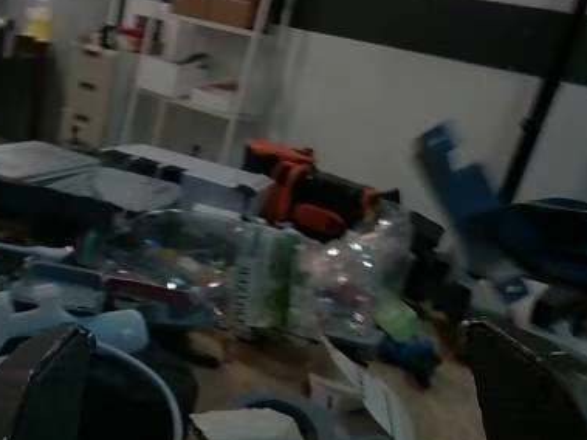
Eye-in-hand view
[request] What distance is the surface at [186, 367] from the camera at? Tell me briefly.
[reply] Somewhere near 32.4 cm.
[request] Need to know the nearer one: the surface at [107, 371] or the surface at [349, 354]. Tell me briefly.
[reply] It's the surface at [107, 371].
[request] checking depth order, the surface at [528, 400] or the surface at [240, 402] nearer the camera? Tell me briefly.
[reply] Should be the surface at [528, 400].
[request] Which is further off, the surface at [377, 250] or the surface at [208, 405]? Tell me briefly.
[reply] It would be the surface at [377, 250].
